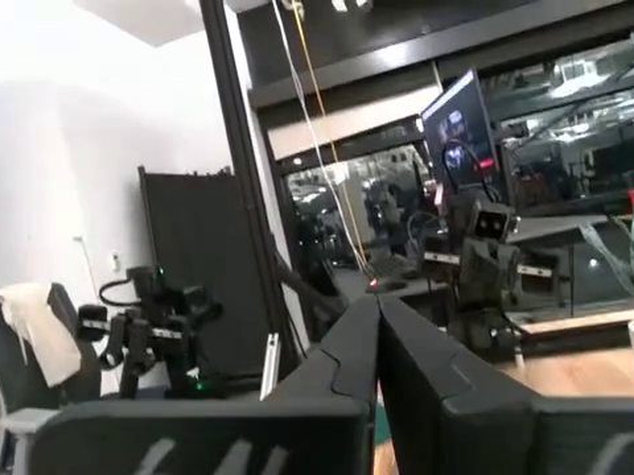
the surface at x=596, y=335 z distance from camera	0.7 meters.
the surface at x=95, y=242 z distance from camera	2.2 meters.
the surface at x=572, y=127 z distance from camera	3.0 meters.
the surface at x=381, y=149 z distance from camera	3.0 meters.
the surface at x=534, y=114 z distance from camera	3.1 meters.
